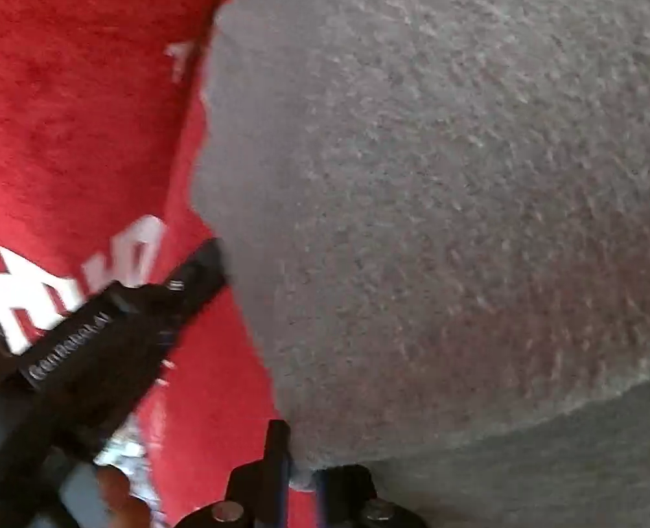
Of the point at x=108, y=157 and the point at x=513, y=205, the shallower in depth is the point at x=513, y=205.
Relative to the camera, the point at x=185, y=243 sits at a depth of 0.261 m.
Between the point at x=350, y=14 and the point at x=174, y=464, the more distant from the lens is the point at x=174, y=464.
The straight-line distance between the point at x=513, y=205 and the point at x=174, y=464 is 0.465 m.
